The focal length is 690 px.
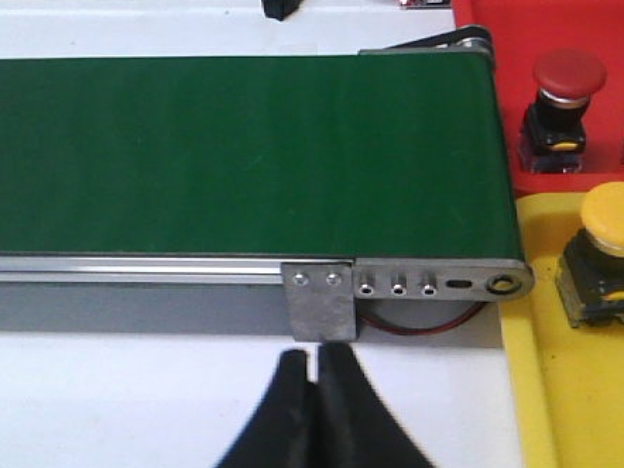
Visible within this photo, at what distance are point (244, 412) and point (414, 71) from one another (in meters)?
0.208

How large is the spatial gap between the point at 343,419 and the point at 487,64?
0.342m

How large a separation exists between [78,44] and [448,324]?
37.5 centimetres

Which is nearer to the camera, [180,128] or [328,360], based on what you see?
[328,360]

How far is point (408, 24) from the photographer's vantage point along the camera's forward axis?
54.0cm

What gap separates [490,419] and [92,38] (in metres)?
0.421

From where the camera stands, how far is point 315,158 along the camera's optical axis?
1.169 ft

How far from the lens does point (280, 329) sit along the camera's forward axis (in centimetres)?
37.7

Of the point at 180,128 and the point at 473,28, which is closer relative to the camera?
the point at 180,128

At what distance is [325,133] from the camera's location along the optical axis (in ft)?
1.205

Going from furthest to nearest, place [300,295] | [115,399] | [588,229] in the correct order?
1. [115,399]
2. [300,295]
3. [588,229]

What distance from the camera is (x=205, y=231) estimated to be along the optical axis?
33.2cm

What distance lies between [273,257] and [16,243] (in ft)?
0.415

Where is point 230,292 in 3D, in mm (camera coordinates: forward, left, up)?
(394, 46, -33)

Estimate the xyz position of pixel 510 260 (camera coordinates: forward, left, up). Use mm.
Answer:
(305, -88, -11)

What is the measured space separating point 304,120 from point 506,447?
19.3 centimetres

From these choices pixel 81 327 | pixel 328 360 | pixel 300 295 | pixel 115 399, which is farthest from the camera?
pixel 81 327

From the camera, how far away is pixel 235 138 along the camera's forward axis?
1.214 feet

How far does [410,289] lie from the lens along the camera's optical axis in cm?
31.9

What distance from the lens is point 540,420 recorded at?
0.307 m

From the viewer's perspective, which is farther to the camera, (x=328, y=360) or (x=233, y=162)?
(x=233, y=162)

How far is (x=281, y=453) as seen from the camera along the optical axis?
0.081 meters

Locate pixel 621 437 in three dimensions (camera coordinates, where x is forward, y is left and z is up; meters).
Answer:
(0.320, -0.142, -0.093)
